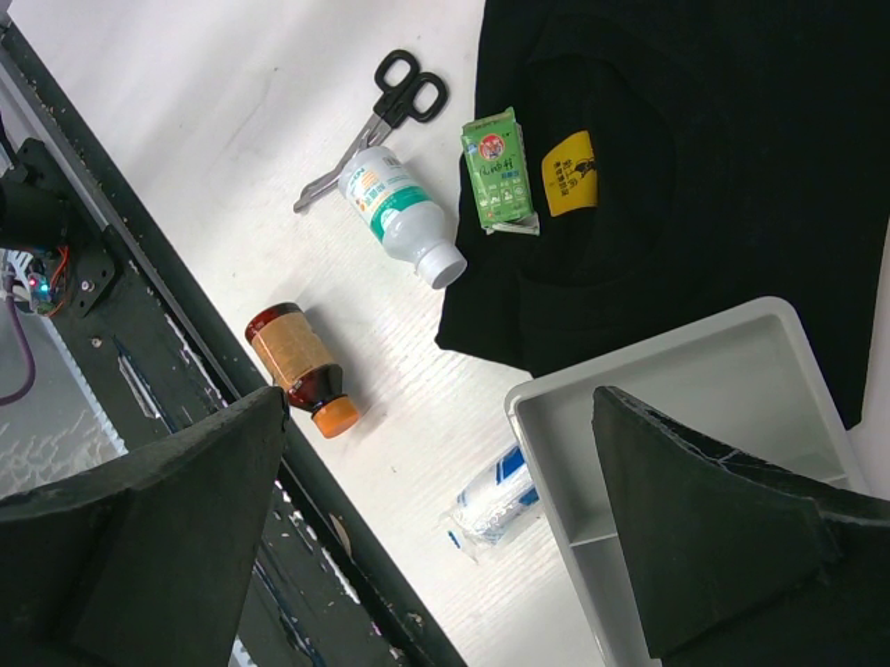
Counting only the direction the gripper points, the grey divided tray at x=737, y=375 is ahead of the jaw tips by 8 centimetres.
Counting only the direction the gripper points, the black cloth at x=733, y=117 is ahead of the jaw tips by 19 centimetres.
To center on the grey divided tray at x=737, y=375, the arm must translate right.
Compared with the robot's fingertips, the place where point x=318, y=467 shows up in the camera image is lower.
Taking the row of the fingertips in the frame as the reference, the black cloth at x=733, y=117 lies above it.
